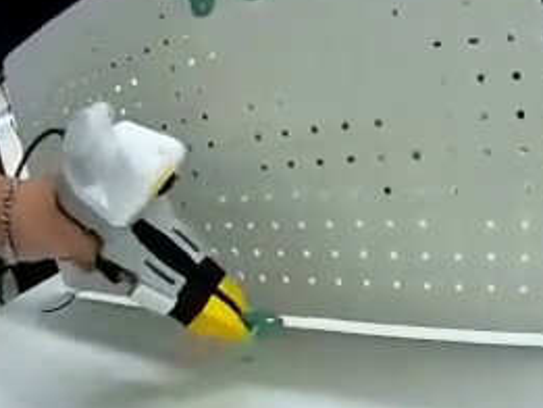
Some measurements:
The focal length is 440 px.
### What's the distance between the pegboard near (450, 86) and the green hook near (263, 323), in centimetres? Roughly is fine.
approximately 22 centimetres

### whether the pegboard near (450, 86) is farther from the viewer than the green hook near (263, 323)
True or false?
false

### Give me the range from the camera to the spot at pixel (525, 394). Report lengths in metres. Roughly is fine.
approximately 0.25 metres

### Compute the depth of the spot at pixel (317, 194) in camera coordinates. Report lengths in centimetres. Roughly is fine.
approximately 36 centimetres

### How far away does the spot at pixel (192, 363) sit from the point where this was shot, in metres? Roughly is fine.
approximately 0.38 metres

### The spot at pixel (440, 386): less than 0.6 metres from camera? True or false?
true

